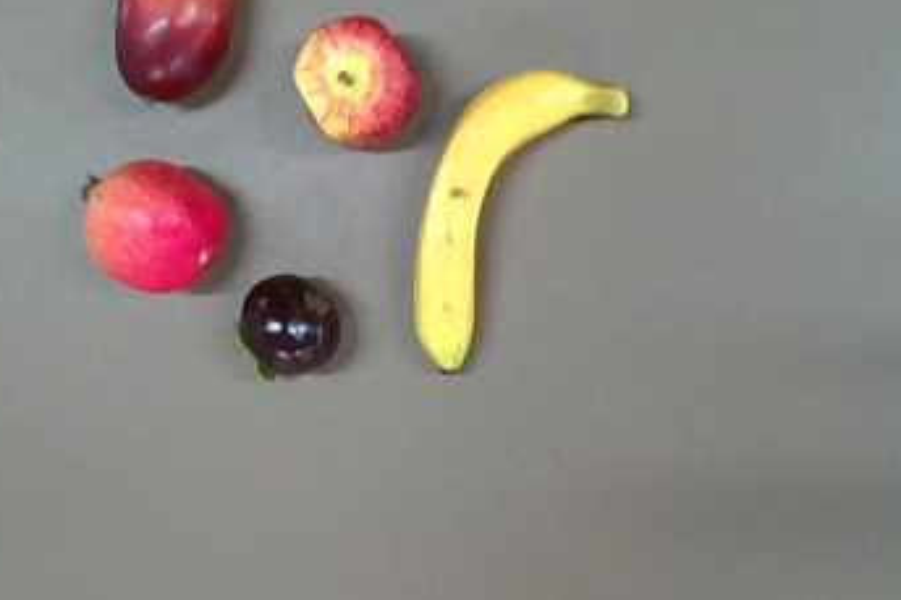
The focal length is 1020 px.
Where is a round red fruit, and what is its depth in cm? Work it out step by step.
Position in the image: (155, 221)
Opposite edges: (85, 226), (226, 226)
Apparent size = 226 - 85 = 141 px
True size ~ 8.0 cm
Distance = focal length * true size / apparent size = 1020 * 8.0 / 141 = 57.9 cm
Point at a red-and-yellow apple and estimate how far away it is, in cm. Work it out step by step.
Position in the image: (354, 74)
Opposite edges: (323, 25), (392, 139)
Apparent size = sqrt((392 - 323)**2 + (139 - 25)**2) = 133 px
True size ~ 7.2 cm
Distance = focal length * true size / apparent size = 1020 * 7.2 / 133 = 55.2 cm
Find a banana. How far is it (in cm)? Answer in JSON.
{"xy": [530, 103], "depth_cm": 57.5}
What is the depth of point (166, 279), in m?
0.593
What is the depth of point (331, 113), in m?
0.557
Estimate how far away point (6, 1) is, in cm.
63.3
